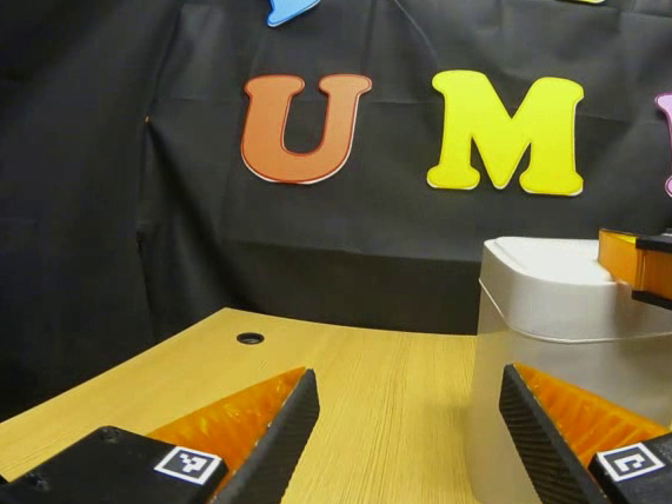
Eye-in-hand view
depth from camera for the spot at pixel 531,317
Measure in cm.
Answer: 20.9 centimeters
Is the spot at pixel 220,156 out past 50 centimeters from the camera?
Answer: yes
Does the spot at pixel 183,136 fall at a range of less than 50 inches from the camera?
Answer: yes
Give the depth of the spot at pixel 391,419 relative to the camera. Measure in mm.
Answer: 445 millimeters
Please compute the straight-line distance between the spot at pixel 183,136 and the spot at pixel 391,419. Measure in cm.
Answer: 80.6 centimeters
